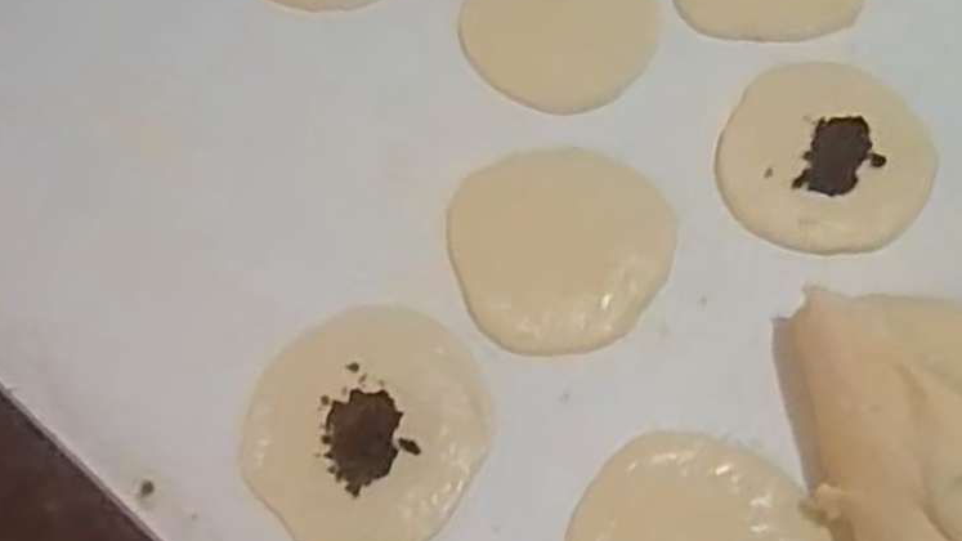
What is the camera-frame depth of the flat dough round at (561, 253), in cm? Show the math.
Opposite edges: (447, 252), (674, 252)
True span across the view ≈ 13.4 cm
Span in the image = 674 - 447 = 227 px
Focal length ≈ 1030 px
Distance from the camera = focal length · true span / span in the image = 1030 · 13.4 / 227 = 60.8 cm
